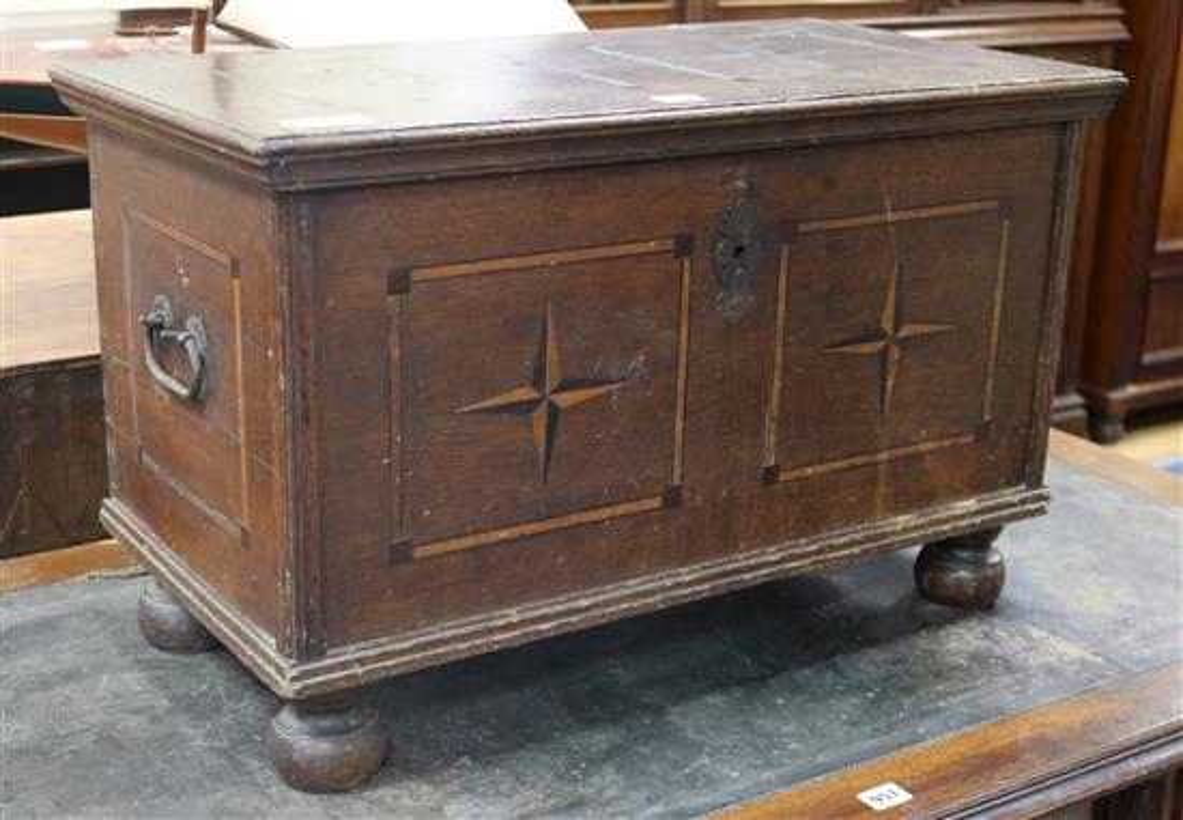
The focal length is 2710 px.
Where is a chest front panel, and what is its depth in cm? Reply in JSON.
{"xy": [665, 360], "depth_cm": 196.3}
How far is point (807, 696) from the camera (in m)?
2.089
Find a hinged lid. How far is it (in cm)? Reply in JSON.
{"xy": [566, 97], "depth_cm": 191.5}
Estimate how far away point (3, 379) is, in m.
2.286
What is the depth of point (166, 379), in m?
1.953
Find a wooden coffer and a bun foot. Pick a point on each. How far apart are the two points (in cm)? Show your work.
Wooden coffer: pixel (562, 323), depth ≈ 190.2 cm
Bun foot: pixel (328, 743), depth ≈ 192.3 cm
Difference across the image ≈ 34.0 cm
Depth difference = 192.3 - 190.2 = 2.1 cm
Straight-line distance = √(difference across the image² + depth difference²) = √(34.0² + 2.1²) = 34.1 cm
